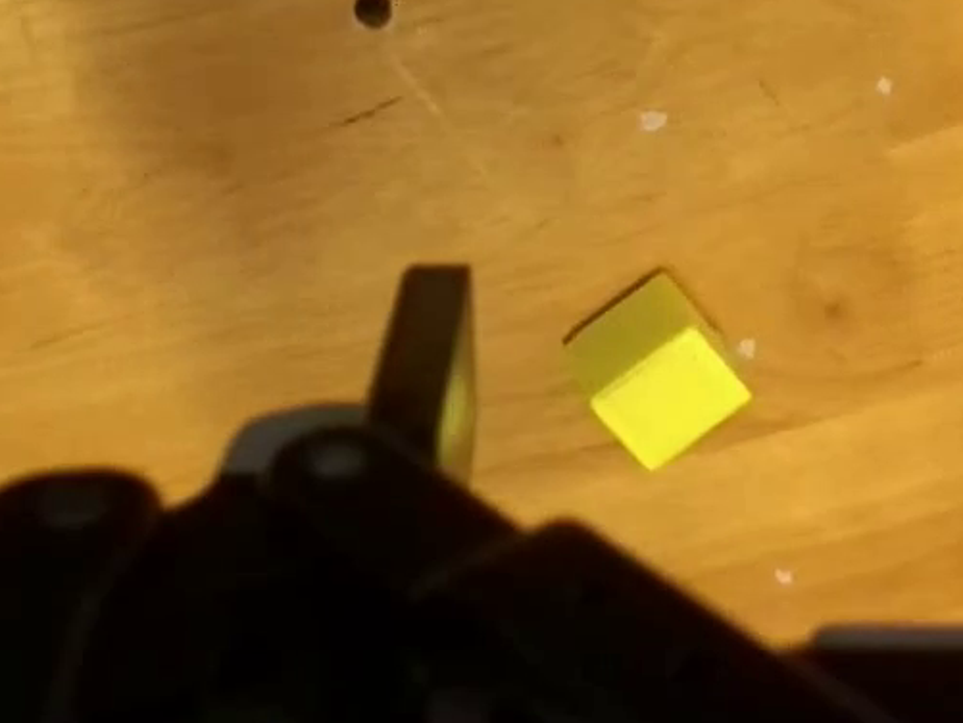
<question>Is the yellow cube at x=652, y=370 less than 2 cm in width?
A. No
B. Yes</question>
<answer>A.</answer>
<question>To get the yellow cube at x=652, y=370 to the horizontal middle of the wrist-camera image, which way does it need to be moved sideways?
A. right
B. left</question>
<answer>B.</answer>
